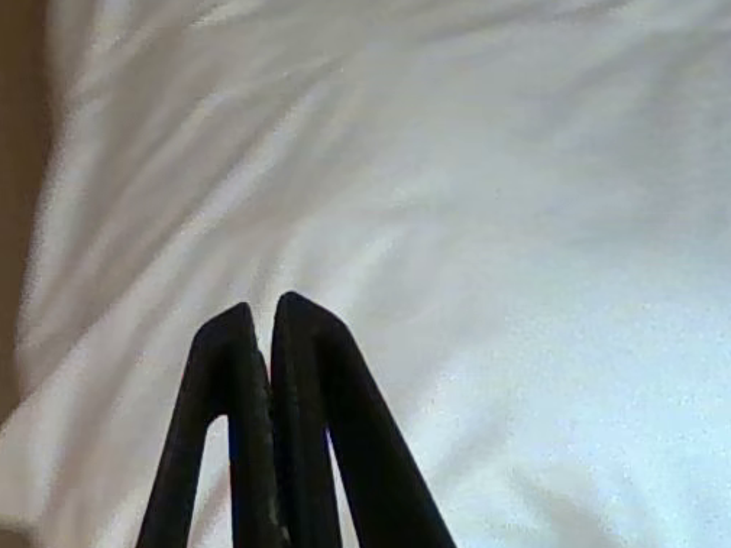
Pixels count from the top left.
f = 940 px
depth of the surface at (31,29)
Give it in inches.

~65.2 inches.

Depth of the surface at (256,230) from the viewer? Give it in inches.

~22.5 inches.

Of the surface at (614,297) and the surface at (423,20), which lies nearer to the camera?

The surface at (614,297).

Estimate depth: the surface at (406,142). Give it in inches.

~23.9 inches.

What is the distance between the camera and the surface at (91,204)? Give it in inches.

~27.0 inches.

